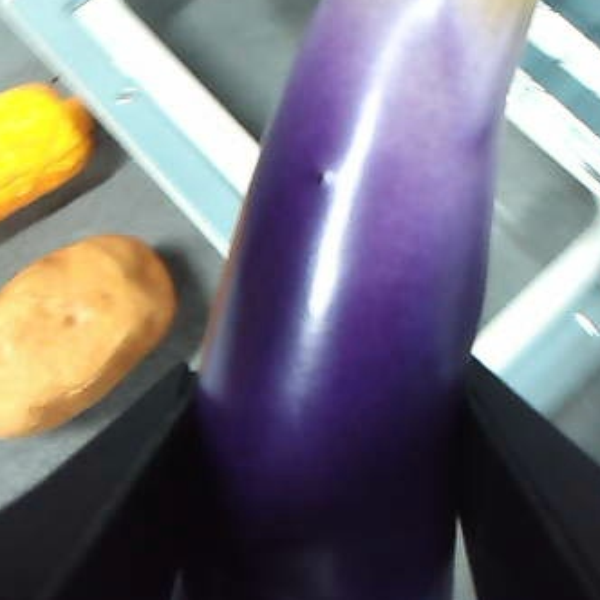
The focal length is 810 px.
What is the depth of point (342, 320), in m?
0.09
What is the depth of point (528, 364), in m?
0.34
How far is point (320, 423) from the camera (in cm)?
8.5
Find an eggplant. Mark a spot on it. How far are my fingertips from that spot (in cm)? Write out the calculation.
Where the fingertips would meet: pixel (324, 384), depth ≈ 12.3 cm
Eggplant: pixel (358, 300), depth ≈ 8.6 cm
Ahead = object depth - fingertip depth = 8.6 - 12.3 = -3.7 cm
Right of the fingertips ≈ 0.3 cm
Down from the fingertips ≈ -1.8 cm
Straight-line distance = sqrt(ahead^2 + right^2 + down^2) = sqrt((-3.7)^2 + 0.3^2 + (-1.8)^2) = 4.1 cm
